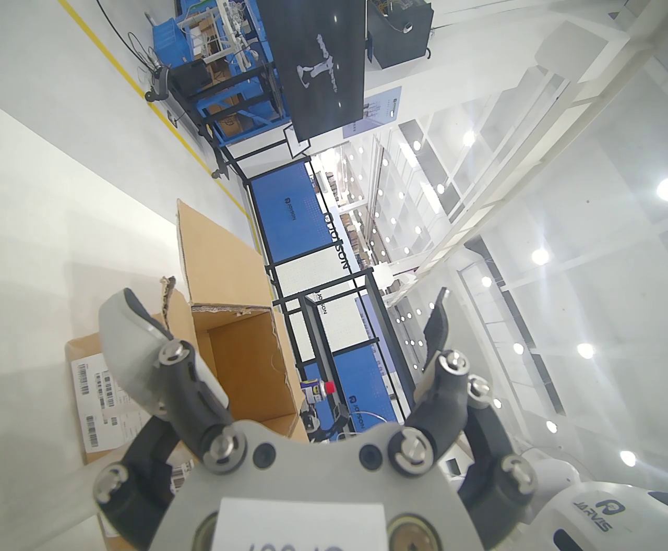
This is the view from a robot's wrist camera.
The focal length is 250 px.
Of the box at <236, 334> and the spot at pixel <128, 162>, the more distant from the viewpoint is the spot at pixel <128, 162>.
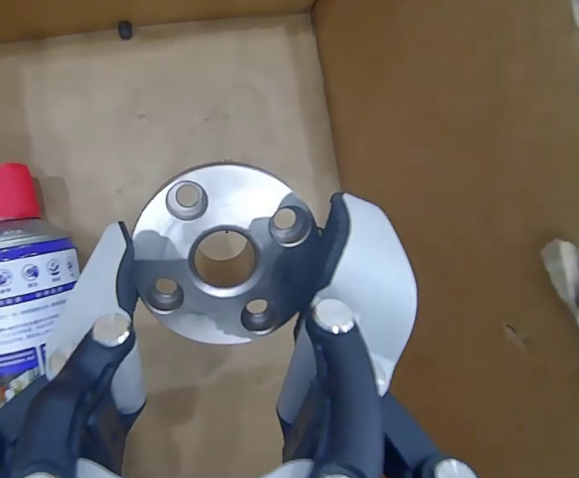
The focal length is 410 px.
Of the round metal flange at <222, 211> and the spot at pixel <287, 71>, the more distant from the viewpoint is the spot at pixel <287, 71>.
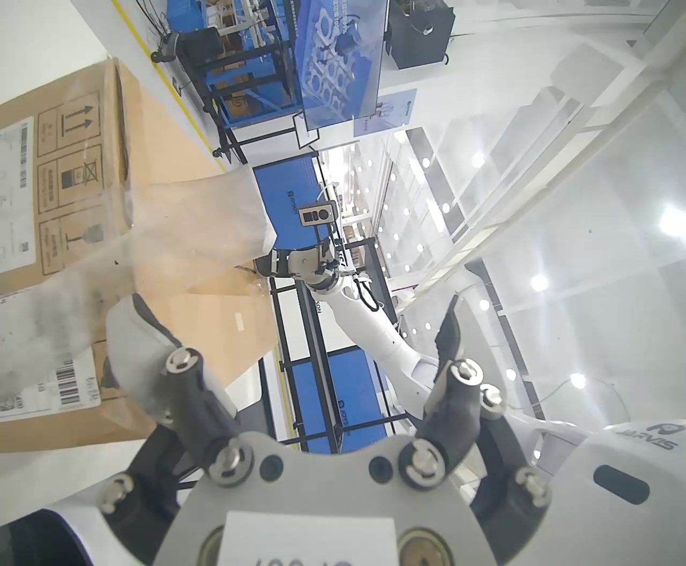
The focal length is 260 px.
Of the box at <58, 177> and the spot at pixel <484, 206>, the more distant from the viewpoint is the spot at pixel <484, 206>.
